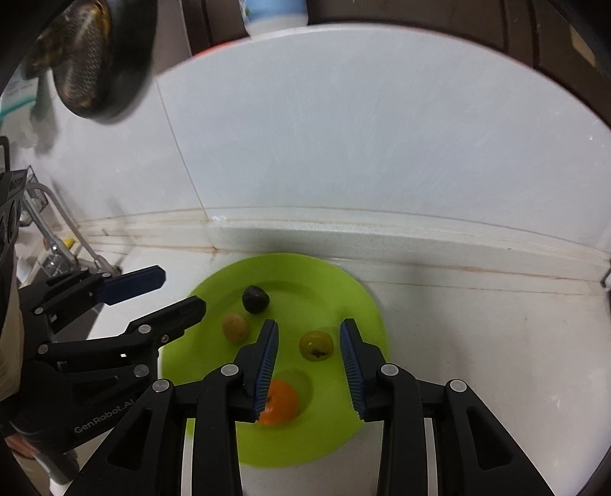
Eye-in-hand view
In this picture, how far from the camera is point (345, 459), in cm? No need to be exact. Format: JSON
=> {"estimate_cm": 14}
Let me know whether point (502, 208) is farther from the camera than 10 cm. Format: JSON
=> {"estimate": true}
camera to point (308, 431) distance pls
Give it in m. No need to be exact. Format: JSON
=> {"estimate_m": 0.15}
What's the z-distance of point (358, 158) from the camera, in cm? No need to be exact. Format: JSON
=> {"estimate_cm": 19}
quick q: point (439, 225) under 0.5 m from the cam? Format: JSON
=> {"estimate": true}
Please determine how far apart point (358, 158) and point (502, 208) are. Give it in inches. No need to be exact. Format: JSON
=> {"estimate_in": 7}
